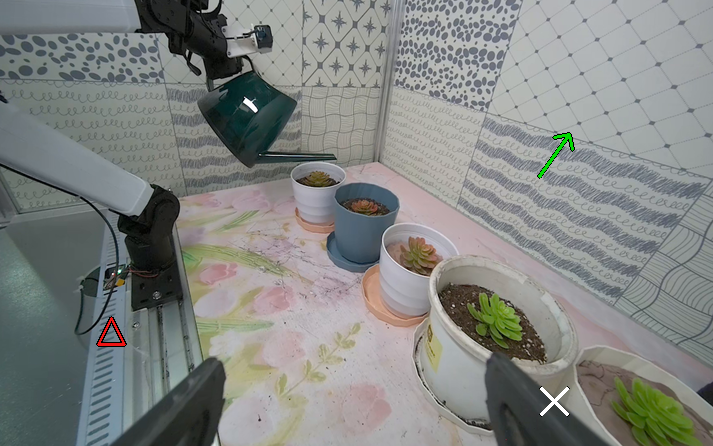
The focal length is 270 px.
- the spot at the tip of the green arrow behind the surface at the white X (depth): 520 millimeters.
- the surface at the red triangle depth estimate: 407 millimeters.
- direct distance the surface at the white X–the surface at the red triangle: 546 millimeters.
